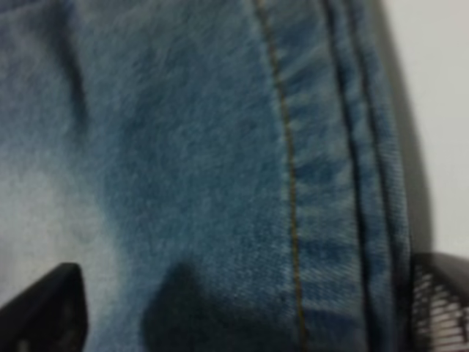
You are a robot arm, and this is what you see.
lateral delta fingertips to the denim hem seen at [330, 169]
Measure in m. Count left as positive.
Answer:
-0.022
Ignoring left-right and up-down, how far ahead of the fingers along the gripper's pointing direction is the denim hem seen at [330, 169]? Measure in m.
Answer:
0.005
